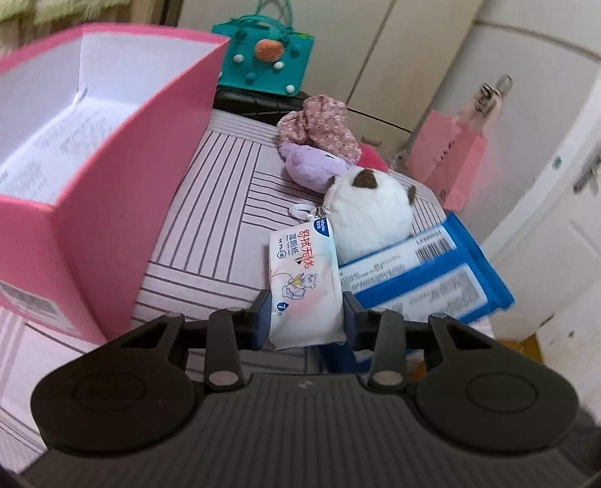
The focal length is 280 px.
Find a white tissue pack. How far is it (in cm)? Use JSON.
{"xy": [303, 261], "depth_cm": 15.7}
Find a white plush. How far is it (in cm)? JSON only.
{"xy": [368, 219], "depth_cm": 19.1}
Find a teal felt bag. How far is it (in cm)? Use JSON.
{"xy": [268, 56], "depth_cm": 65.7}
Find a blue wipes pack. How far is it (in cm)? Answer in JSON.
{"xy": [437, 271], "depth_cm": 15.5}
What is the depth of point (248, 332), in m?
0.099
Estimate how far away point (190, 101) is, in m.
0.164
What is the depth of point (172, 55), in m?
0.236
